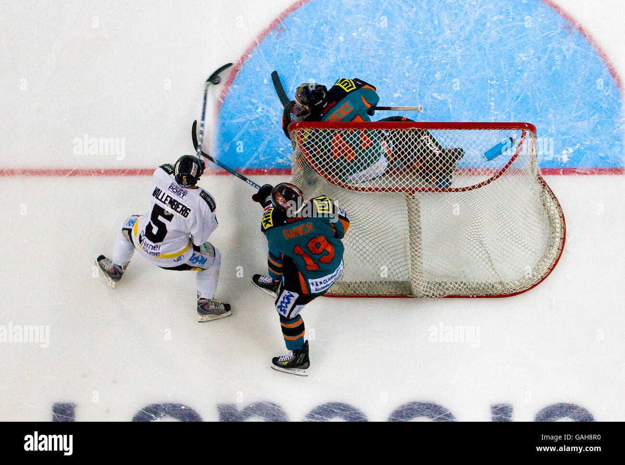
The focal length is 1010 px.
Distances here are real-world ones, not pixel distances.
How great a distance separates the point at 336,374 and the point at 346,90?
74.5 inches

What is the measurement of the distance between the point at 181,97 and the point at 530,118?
254cm

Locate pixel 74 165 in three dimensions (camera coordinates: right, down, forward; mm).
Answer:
(-1725, -487, 7324)

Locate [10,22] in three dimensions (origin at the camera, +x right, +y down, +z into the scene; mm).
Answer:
(-2312, -1604, 7738)

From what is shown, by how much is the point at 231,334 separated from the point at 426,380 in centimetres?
135

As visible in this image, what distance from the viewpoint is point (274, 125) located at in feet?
23.9

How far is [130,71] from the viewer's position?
24.8ft

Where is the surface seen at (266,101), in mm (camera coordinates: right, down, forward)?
(-338, -957, 7375)

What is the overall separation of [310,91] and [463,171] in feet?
3.99

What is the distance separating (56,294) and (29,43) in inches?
78.7

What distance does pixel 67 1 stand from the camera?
777cm

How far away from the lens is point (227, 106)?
24.3 ft

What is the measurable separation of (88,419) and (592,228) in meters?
3.68

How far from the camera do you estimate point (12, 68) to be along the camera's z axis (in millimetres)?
7613

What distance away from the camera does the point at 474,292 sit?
677cm

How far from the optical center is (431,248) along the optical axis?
22.2ft

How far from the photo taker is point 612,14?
7.63m

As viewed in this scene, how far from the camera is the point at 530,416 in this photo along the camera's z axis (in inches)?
262
